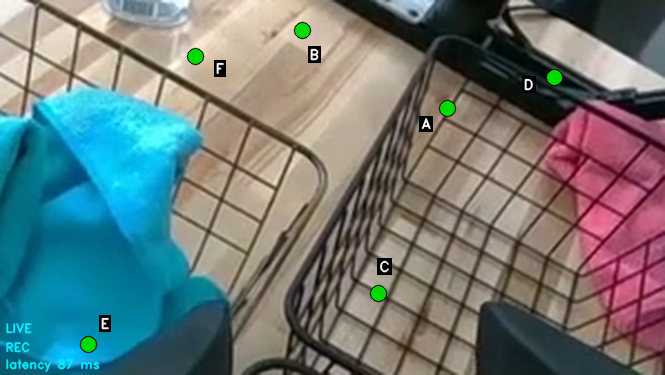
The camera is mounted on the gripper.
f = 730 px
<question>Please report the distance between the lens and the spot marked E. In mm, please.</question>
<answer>349 mm.</answer>
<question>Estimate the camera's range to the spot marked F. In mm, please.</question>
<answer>609 mm.</answer>
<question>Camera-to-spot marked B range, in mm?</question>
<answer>672 mm.</answer>
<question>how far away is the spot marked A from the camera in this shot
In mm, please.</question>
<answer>667 mm.</answer>
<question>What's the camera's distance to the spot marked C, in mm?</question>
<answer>517 mm.</answer>
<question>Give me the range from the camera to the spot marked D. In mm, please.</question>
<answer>708 mm.</answer>
